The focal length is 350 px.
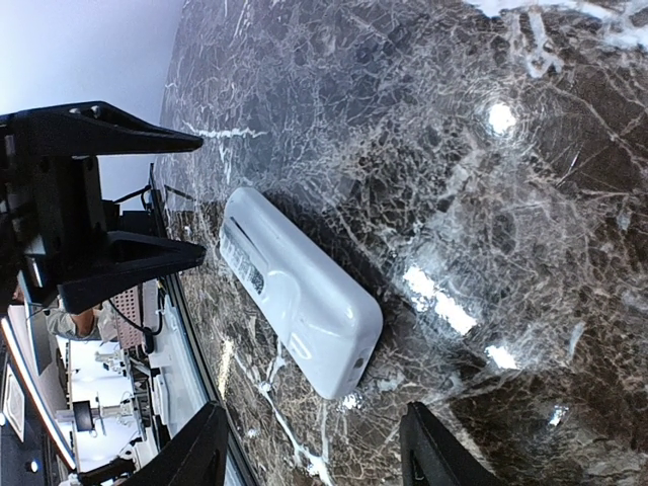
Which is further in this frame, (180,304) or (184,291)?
(180,304)

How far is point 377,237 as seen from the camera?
0.127m

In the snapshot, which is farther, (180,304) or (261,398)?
(180,304)

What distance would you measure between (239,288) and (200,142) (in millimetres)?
122

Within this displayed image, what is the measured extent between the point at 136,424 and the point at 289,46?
358.2 cm

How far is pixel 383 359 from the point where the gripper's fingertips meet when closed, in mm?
41

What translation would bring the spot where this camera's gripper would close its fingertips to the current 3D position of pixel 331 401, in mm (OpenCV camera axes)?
(8, 23, 59)

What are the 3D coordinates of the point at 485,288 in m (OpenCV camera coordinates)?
(0.048, 0.013, 0.090)

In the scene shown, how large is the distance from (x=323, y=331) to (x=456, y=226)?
0.196 ft

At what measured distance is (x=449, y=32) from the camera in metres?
0.093

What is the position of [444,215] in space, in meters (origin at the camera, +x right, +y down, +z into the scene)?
(0.040, -0.009, 0.102)

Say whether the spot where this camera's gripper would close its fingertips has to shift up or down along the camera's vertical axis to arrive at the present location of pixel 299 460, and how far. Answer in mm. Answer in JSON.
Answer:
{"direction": "down", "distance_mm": 78}

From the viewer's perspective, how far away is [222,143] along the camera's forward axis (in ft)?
0.903

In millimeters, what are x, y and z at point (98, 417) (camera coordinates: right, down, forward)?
(-2053, 1654, 2580)

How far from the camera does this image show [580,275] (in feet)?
0.217

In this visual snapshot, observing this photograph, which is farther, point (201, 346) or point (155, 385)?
point (155, 385)

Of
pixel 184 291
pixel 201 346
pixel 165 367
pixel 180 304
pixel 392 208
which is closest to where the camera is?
pixel 392 208

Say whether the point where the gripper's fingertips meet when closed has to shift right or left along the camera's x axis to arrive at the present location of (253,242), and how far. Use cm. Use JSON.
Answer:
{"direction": "left", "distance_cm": 3.0}

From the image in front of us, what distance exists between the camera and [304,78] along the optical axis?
0.167 metres

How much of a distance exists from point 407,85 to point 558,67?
0.055 m

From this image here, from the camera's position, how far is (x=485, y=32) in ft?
0.270

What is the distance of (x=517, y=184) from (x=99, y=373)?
13.849 ft

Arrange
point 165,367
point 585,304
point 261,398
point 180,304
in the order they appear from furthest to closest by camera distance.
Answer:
point 165,367 > point 180,304 > point 261,398 > point 585,304

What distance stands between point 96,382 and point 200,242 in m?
3.785

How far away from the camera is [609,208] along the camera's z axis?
2.35 inches

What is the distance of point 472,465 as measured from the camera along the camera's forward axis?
0.194ft

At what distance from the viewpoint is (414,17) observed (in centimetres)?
10.4
